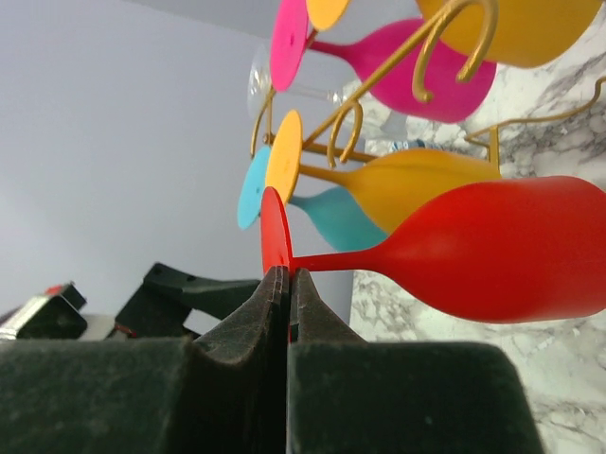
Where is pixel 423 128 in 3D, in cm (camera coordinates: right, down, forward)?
(21.1, -18.2, 66.3)

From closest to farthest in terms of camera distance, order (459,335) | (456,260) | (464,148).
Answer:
(456,260)
(459,335)
(464,148)

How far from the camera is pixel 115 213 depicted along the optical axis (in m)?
0.71

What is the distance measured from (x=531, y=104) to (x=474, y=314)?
1.316 ft

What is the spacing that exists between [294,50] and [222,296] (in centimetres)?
19.1

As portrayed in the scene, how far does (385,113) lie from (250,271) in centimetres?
50.4

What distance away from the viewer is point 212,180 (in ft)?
2.55

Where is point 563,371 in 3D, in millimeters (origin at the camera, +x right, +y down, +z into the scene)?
(274, 150, 389)

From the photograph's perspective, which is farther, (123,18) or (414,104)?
(123,18)

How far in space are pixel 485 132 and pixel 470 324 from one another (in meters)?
0.26

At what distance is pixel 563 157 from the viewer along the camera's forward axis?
417 mm

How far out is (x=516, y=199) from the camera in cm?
17.7

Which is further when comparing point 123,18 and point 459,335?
point 123,18

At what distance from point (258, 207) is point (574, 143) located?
0.36m

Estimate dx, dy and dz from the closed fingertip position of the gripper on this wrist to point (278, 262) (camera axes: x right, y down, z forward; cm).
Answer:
(-0.7, -0.4, 2.4)

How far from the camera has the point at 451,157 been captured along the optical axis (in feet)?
0.90

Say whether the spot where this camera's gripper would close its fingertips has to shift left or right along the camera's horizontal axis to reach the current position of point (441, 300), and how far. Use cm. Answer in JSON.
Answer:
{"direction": "right", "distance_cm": 7.2}

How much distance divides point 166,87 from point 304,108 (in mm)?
302

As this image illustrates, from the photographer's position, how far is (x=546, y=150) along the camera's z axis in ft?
1.44

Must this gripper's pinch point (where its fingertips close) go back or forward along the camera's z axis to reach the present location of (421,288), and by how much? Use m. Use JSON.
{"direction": "forward", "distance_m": 0.031}

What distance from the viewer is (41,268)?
25.94 inches

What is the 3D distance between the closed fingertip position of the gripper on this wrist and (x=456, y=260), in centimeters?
7.8

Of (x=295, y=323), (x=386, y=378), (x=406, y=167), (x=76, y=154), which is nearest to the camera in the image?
(x=386, y=378)

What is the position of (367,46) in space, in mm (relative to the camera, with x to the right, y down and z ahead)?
(49, -144, 291)

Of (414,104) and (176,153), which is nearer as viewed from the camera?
(414,104)

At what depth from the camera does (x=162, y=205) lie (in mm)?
739

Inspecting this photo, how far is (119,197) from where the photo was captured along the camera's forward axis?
0.71 meters
